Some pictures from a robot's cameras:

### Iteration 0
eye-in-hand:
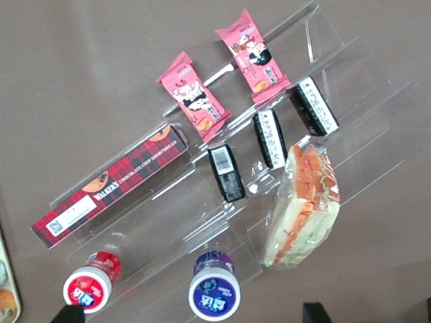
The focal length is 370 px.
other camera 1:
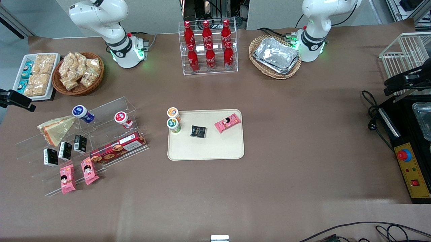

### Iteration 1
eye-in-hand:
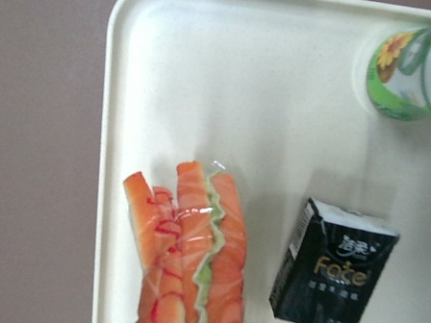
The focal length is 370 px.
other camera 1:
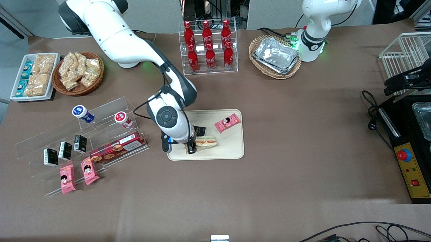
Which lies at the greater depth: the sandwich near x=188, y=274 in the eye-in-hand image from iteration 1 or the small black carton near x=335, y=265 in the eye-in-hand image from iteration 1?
The small black carton is deeper.
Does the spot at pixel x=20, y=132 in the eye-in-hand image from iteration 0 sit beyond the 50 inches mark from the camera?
No.
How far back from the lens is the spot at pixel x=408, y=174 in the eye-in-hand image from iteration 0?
Approximately 24.0 inches.
